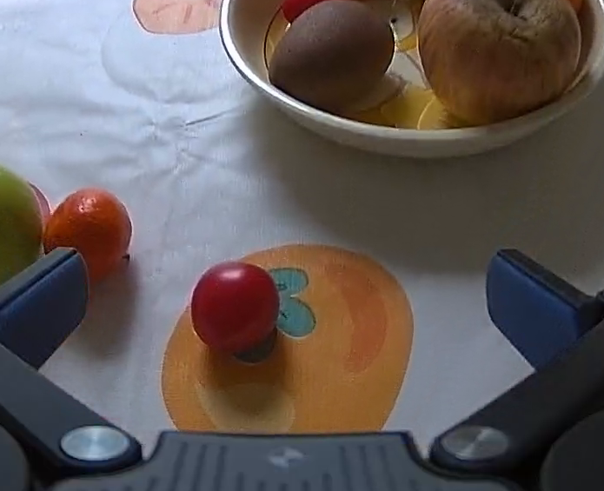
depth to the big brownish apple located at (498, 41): 9.1 in.
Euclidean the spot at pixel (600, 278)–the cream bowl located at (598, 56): 4.0 in.
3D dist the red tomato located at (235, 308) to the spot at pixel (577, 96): 6.4 in.
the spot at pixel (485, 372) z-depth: 8.9 in.
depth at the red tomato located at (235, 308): 8.9 in.
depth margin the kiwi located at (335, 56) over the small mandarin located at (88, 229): 1.5 in.
